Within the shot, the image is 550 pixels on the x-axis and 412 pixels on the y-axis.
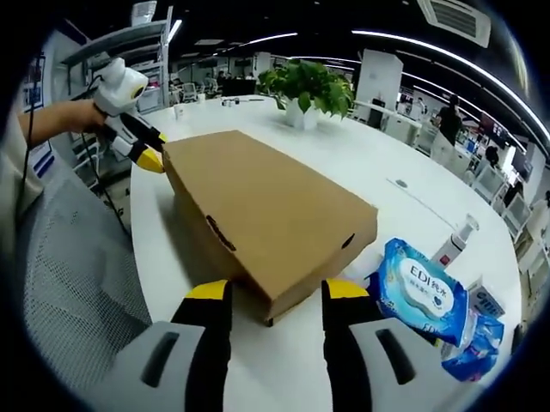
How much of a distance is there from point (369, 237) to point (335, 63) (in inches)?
263.89

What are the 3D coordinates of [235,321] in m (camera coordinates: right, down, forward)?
(-0.044, 0.127, 0.161)

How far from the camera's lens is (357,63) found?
4074mm

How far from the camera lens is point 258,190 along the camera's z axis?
170 millimetres

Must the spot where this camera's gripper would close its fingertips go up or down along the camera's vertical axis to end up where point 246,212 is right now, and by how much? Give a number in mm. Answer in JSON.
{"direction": "up", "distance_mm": 48}

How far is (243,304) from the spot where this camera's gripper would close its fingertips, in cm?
9.0

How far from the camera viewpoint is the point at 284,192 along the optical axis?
170mm

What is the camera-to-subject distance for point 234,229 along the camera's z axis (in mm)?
129

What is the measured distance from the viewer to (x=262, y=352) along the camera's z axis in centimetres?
13.6

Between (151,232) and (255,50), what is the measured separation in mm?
7111

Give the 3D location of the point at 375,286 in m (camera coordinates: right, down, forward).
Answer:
(0.106, 0.088, 0.157)

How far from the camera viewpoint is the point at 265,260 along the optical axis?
110 mm

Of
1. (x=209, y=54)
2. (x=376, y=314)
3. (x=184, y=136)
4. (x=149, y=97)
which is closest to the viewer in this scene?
(x=376, y=314)

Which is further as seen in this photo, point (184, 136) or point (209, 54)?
point (209, 54)

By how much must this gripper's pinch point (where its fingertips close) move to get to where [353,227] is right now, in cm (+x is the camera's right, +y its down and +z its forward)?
(5.3, -3.5, 1.3)

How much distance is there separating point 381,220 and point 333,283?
0.260 meters

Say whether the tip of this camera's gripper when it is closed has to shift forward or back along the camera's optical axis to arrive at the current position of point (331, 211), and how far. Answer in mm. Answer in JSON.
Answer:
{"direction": "forward", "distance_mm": 25}

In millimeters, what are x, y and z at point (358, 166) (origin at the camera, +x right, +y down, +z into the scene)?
(233, -105, 467)

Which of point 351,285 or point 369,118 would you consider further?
point 369,118

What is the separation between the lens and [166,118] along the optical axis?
848mm

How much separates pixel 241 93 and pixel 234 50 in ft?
13.599

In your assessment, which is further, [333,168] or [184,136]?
[184,136]

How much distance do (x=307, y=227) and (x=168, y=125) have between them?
0.896 meters

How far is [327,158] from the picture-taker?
48.5 cm

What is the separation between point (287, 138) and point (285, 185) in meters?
0.449

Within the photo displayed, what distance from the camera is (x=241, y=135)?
0.298m

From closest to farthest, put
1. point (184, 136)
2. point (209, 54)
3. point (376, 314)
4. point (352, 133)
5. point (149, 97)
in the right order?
point (376, 314), point (184, 136), point (352, 133), point (149, 97), point (209, 54)
